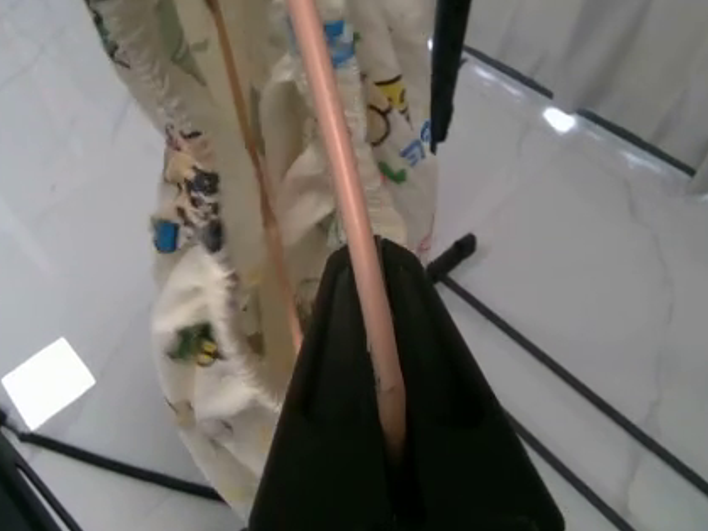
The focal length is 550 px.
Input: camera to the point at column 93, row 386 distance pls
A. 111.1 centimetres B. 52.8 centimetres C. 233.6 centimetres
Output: A.
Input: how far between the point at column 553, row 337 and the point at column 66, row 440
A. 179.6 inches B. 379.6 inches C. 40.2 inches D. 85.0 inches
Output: C.
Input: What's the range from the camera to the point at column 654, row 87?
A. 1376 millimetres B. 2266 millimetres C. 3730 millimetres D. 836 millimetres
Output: A.
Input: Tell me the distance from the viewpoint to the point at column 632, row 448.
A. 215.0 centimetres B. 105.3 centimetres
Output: B.
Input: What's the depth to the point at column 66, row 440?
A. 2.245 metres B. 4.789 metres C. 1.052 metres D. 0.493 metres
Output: C.
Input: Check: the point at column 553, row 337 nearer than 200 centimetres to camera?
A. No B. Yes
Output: B.
